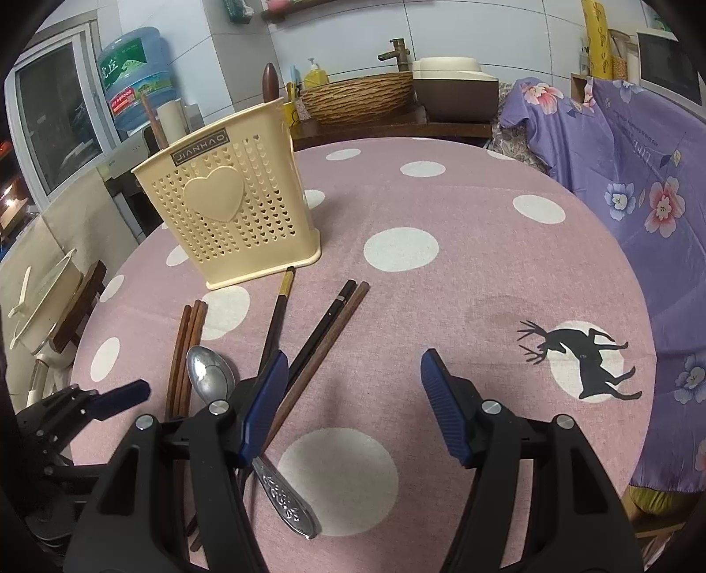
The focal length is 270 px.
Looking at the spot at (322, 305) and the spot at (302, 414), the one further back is the spot at (322, 305).
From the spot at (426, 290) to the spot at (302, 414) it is thirteen centimetres.
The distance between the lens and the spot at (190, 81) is sixty-four centimetres.
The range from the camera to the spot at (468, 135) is fifty-nine centimetres.
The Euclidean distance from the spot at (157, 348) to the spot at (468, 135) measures seventy-seven centimetres.
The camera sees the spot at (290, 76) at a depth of ninety-one centimetres.
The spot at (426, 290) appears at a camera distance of twenty-one centimetres.
